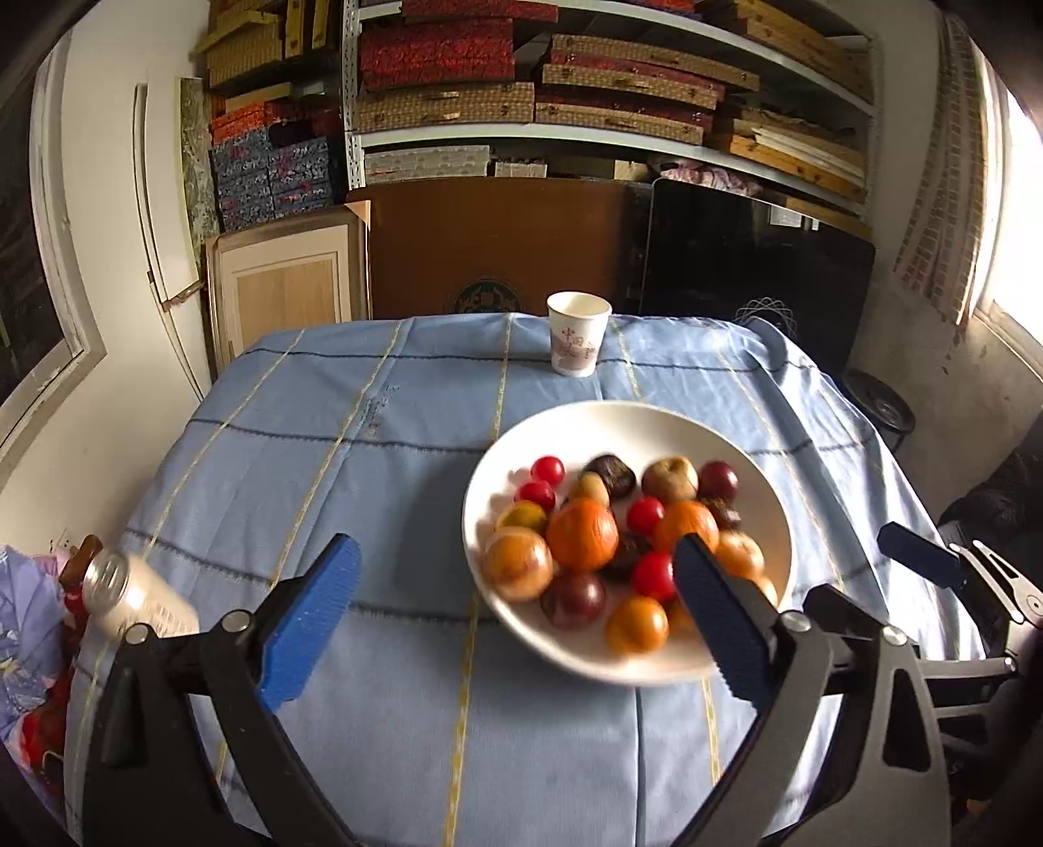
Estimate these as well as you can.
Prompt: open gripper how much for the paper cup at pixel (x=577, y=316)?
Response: around 0.060 m

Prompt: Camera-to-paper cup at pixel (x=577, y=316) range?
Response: around 0.411 m

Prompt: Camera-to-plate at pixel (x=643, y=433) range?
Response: around 0.364 m

